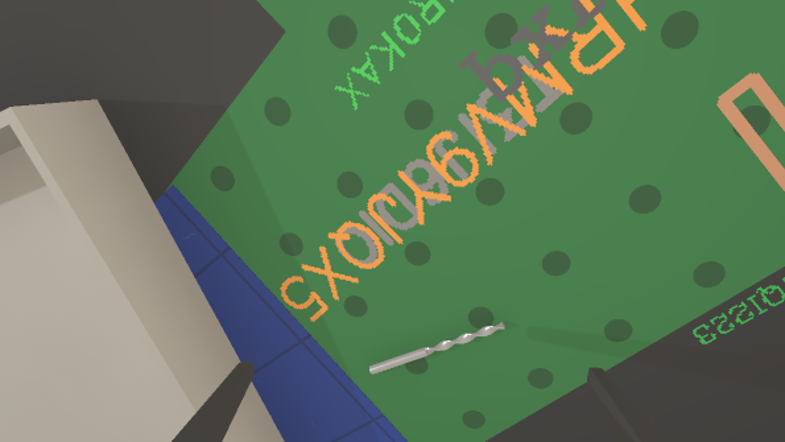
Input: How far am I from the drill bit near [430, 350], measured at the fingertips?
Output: approximately 0.043 meters
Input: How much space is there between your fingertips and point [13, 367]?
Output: approximately 0.222 meters
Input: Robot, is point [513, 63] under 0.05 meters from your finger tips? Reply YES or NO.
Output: NO
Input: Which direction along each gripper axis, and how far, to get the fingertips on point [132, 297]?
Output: left: 0.102 meters, up: 0.011 meters and forward: 0.027 meters
